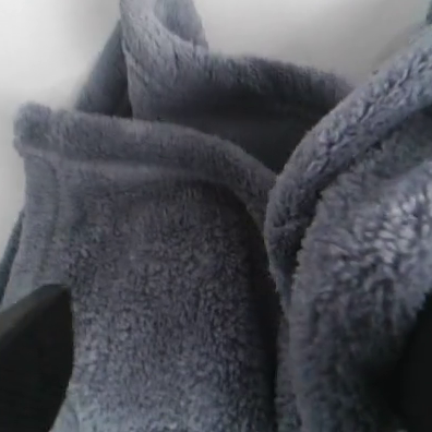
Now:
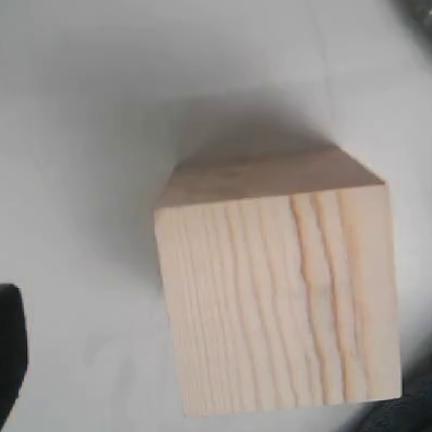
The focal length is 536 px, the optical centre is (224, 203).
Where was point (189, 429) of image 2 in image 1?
out of view
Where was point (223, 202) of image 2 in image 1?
out of view
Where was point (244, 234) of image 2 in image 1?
out of view
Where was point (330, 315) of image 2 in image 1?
out of view
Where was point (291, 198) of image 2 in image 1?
out of view
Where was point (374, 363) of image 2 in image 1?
out of view
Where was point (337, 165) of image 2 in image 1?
out of view
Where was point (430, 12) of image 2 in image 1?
out of view
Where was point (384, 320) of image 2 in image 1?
out of view
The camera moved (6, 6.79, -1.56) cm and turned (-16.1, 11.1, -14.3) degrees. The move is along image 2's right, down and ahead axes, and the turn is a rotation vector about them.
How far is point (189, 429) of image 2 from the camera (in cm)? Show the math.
Match in image 1: out of view, so can't triangulate
Estimated depth ≈ 28.8 cm
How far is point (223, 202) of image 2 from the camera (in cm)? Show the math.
Match in image 1: out of view, so can't triangulate
Estimated depth ≈ 17.5 cm
